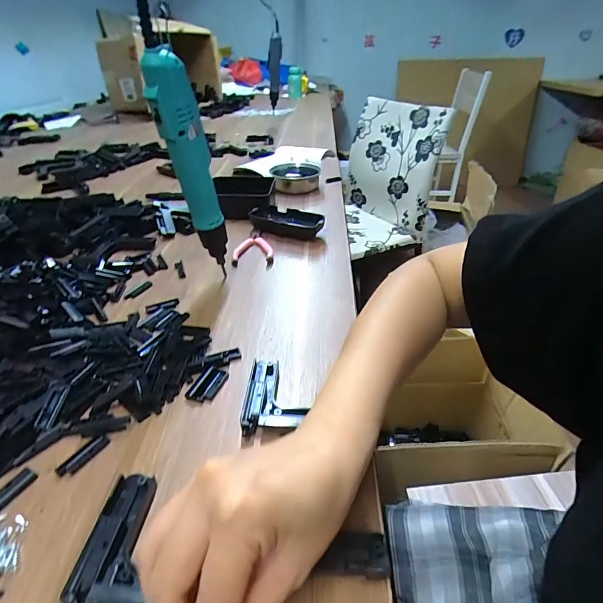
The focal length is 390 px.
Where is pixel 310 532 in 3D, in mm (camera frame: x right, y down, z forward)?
(4, 104, 175)

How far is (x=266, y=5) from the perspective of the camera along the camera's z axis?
1187mm

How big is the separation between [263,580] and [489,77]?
2386 mm

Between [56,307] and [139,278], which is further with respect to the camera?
[139,278]

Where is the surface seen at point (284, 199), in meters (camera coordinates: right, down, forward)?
(-0.031, -0.183, 0.694)

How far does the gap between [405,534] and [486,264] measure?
0.321 metres

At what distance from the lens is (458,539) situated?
411 mm

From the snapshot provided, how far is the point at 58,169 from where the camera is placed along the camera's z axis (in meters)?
0.817

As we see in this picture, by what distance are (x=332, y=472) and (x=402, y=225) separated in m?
1.265

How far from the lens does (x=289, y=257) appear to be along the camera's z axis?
519 millimetres

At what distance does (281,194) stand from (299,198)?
35 mm

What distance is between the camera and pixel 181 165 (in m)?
0.374

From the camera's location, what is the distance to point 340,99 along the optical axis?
251.0cm

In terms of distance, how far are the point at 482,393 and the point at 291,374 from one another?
2.282 feet

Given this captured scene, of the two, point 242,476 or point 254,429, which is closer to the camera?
point 242,476

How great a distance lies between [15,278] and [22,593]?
0.319m

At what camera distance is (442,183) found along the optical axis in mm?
2376

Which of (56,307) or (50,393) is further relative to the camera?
(56,307)

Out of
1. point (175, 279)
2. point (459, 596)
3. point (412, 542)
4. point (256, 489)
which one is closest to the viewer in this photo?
point (256, 489)

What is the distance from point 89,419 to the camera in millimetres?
299

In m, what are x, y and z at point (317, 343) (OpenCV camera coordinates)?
(0.015, 0.041, 0.383)

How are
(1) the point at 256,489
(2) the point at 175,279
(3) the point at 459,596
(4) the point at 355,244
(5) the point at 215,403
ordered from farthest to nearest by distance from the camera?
(4) the point at 355,244
(2) the point at 175,279
(3) the point at 459,596
(5) the point at 215,403
(1) the point at 256,489

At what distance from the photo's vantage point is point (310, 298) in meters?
0.446
